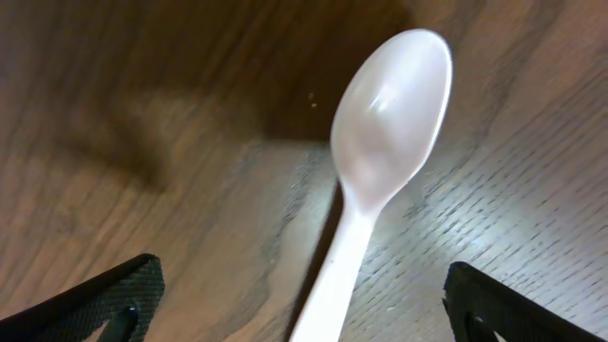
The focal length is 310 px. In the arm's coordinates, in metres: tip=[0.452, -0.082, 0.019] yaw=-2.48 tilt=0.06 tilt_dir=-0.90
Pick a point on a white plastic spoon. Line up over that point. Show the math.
White plastic spoon: pixel (384, 114)
Spot straight below the gripper: (301, 230)
Error right in the picture ≈ 0.027 m
Error up in the picture ≈ 0.048 m
Picture right, in the arm's axes = (cos(yaw), sin(yaw)) = (cos(-2.48), sin(-2.48)) = (-0.789, -0.614)
Picture up, in the arm's axes = (-sin(yaw), cos(yaw)) = (0.614, -0.789)
Move = error right × picture right + error up × picture up = 0.027 × (-0.789, -0.614) + 0.048 × (0.614, -0.789) = (0.008, -0.054) m
Target = tip + move = (0.452, -0.082) + (0.008, -0.054) = (0.460, -0.136) m
Length of the move = √(0.008² + (-0.054)²) = 0.055 m
Lined up already (within 0.02 m)? 0.055 ≥ 0.02, so no
